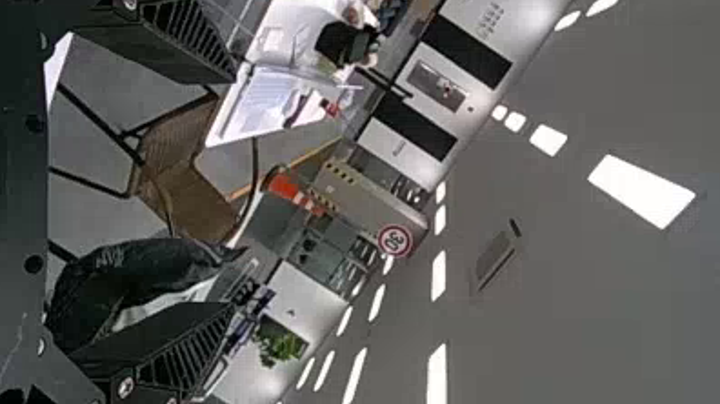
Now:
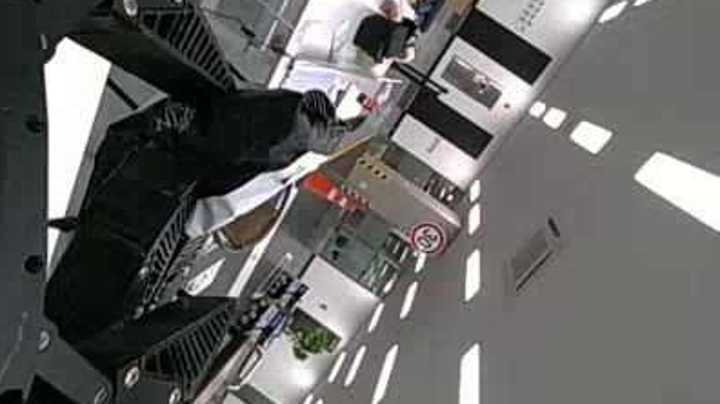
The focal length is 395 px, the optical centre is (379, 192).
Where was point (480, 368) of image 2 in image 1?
[448, 368]
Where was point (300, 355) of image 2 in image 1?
[268, 363]
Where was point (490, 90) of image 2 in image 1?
[453, 93]
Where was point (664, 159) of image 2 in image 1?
[614, 160]
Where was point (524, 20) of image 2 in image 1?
[485, 27]
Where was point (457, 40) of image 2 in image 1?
[421, 46]
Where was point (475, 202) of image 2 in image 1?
[441, 204]
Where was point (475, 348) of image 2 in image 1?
[442, 348]
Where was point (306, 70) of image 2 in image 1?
[267, 75]
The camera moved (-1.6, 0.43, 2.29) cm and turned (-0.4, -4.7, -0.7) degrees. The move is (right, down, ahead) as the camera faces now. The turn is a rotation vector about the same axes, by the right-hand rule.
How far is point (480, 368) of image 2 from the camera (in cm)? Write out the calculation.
Match in image 1: (448, 368)
Lens distortion: small
With the camera's turn undone = (448, 368) rotated by (0.4, 4.7, 0.7) degrees = (479, 369)
Shift in x = 479 − 480 = -1 px, too small to triangulate
Estimated depth ≈ 365.9 cm
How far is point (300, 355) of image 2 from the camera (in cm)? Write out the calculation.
Match in image 1: (268, 363)
Lens distortion: small
With the camera's turn undone = (268, 363) rotated by (0.4, 4.7, 0.7) degrees = (301, 355)
Shift in x = 301 − 300 = 1 px, too small to triangulate
Estimated depth ≈ 951.5 cm
